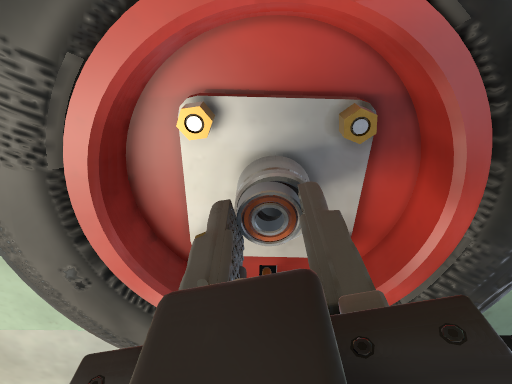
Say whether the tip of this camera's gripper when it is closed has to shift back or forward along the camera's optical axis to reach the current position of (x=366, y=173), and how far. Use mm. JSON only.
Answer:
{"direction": "forward", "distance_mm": 34}

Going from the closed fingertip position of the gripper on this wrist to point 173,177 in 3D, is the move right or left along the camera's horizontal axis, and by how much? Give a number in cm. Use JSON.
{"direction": "left", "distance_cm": 6.1}

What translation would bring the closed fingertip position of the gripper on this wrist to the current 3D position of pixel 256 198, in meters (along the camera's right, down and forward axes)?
(-0.007, -0.008, -0.009)

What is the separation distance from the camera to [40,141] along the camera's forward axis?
0.15 metres

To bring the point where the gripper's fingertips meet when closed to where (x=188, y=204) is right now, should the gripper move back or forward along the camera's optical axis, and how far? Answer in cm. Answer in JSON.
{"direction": "forward", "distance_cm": 3.6}

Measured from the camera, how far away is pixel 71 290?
192 millimetres

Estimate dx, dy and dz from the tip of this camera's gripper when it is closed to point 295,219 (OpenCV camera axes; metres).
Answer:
(0.013, 0.003, -0.004)

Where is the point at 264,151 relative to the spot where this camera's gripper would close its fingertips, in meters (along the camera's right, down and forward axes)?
(-0.002, -0.035, 0.018)

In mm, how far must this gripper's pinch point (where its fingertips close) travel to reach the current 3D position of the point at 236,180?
38

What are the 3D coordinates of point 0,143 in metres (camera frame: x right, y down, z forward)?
(-0.125, -0.024, 0.144)

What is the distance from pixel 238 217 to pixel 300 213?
0.03m

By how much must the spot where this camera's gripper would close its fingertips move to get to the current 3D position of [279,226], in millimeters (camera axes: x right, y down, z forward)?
(5, 7, 1)

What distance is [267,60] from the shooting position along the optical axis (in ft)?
0.52

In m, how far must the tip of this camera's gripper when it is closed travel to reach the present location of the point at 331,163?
0.05

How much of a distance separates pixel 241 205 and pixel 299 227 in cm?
3.3

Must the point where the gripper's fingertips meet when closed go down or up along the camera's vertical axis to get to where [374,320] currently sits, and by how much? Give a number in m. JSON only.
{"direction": "down", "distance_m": 0.017}

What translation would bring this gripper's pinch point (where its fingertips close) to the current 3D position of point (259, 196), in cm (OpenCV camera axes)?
(-0.5, -0.9, -1.1)

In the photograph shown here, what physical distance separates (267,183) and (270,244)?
0.112ft

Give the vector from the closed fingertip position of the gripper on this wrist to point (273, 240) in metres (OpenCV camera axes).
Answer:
(0.002, 0.015, 0.003)

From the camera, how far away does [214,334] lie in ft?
0.15
